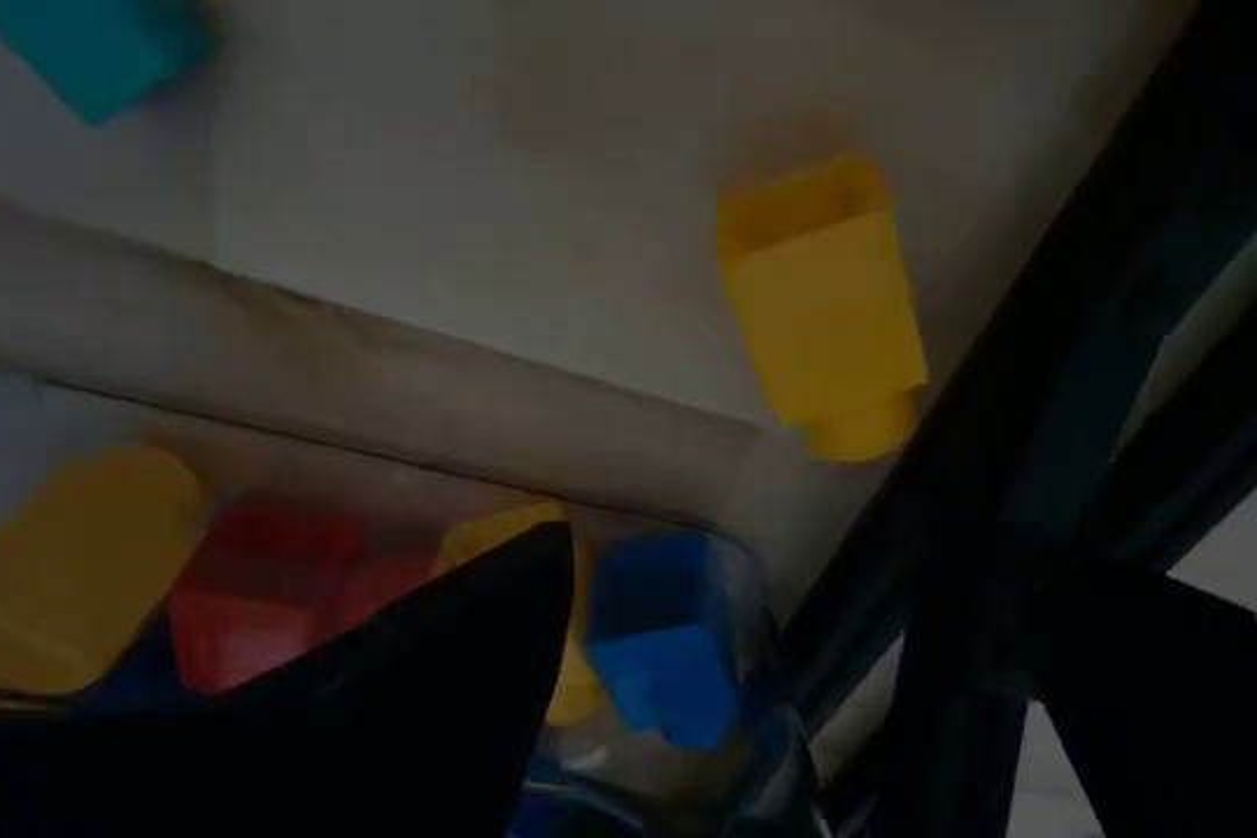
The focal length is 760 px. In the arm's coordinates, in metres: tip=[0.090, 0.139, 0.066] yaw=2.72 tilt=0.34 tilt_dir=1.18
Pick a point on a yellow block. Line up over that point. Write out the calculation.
Yellow block: at (827, 303)
Where the gripper would land: (778, 371)
Offset right in the picture ≈ 0.008 m
Offset up in the picture ≈ 0.014 m
Picture right, in the arm's axes = (cos(yaw), sin(yaw)) = (cos(2.72), sin(2.72)) = (-0.912, 0.409)
Picture up, in the arm's axes = (-sin(yaw), cos(yaw)) = (-0.409, -0.912)
Move = offset right × picture right + offset up × picture up = 0.008 × (-0.912, 0.409) + 0.014 × (-0.409, -0.912) = (-0.013, -0.009) m
New position = tip + move = (0.090, 0.139) + (-0.013, -0.009) = (0.077, 0.130) m
Distance to move = √((-0.013)² + (-0.009)²) = 0.016 m
Lined up already (within 0.02 m)? 0.016 < 0.02, so yes
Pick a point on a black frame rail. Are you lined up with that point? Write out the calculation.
Black frame rail: at (1090, 350)
Where the gripper would land: (778, 371)
Offset right in the picture ≈ 0.060 m
Offset up in the picture ≈ 0.001 m
Picture right, in the arm's axes = (cos(yaw), sin(yaw)) = (cos(2.72), sin(2.72)) = (-0.912, 0.409)
Picture up, in the arm's axes = (-sin(yaw), cos(yaw)) = (-0.409, -0.912)
Move = offset right × picture right + offset up × picture up = 0.060 × (-0.912, 0.409) + 0.001 × (-0.409, -0.912) = (-0.055, 0.024) m
New position = tip + move = (0.090, 0.139) + (-0.055, 0.024) = (0.035, 0.163) m
Distance to move = √((-0.055)² + 0.024²) = 0.060 m
Lined up (within 0.02 m)? 0.060 ≥ 0.02, so no
